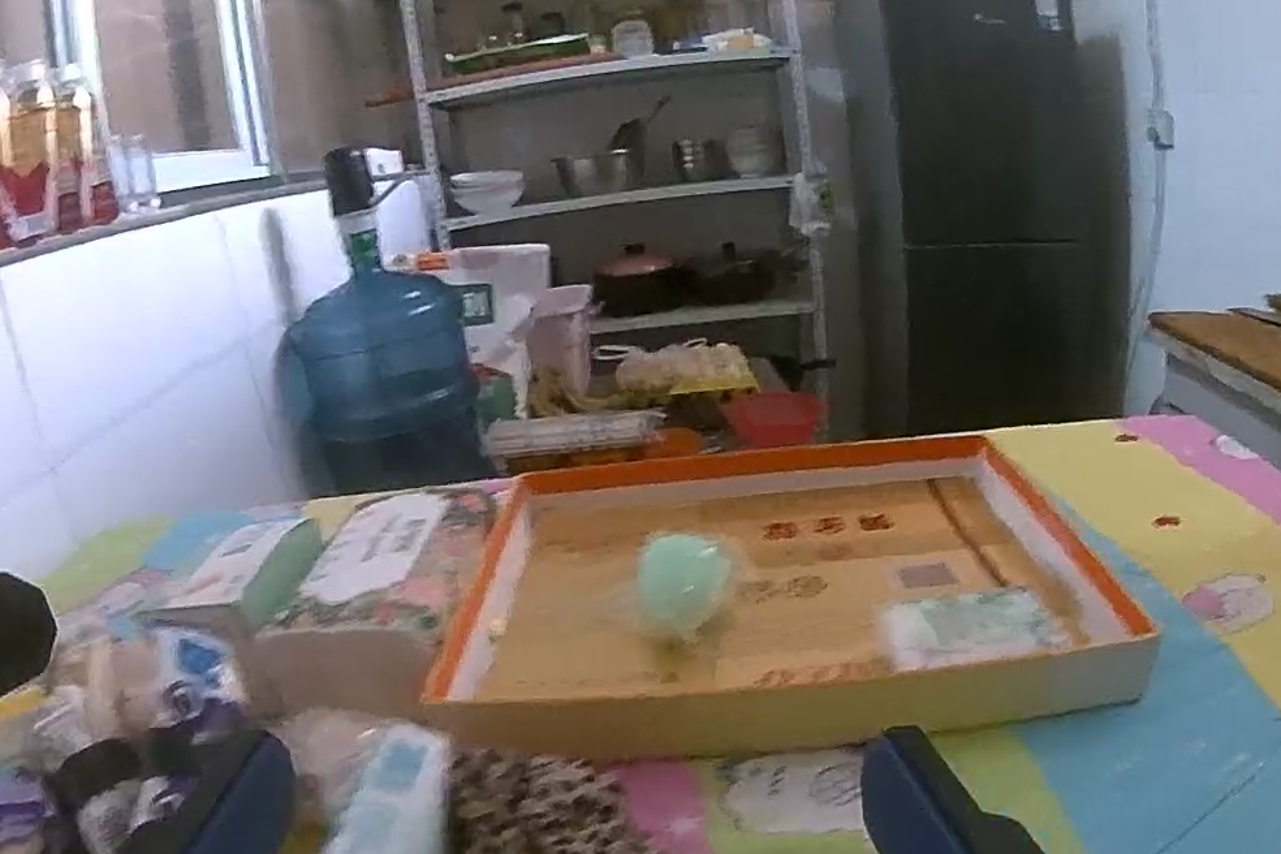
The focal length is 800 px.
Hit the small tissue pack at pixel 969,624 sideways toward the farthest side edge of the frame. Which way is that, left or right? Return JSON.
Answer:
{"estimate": "left"}
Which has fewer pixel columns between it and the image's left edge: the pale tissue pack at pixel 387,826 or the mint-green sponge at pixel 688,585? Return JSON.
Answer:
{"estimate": "the pale tissue pack"}
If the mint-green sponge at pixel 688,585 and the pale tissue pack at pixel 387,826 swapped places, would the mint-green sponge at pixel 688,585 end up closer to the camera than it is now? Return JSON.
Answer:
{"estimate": "yes"}
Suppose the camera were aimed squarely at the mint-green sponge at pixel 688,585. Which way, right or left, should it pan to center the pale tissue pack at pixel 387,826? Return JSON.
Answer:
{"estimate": "left"}
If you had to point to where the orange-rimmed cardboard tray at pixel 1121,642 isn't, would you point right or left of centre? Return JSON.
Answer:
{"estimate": "left"}
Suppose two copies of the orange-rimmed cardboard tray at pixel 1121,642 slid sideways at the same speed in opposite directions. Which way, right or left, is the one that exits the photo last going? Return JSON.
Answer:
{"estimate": "left"}
